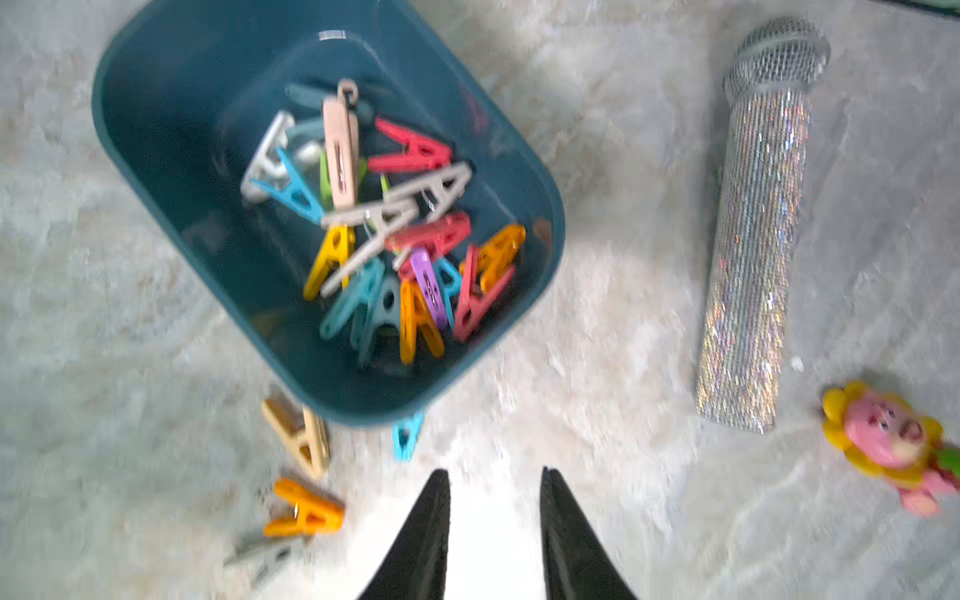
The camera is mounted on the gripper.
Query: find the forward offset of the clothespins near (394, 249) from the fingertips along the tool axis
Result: 133 mm or so.
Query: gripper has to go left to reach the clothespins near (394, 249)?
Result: yes
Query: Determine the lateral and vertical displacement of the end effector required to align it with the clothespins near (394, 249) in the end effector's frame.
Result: Go 56 mm left and 20 mm up.
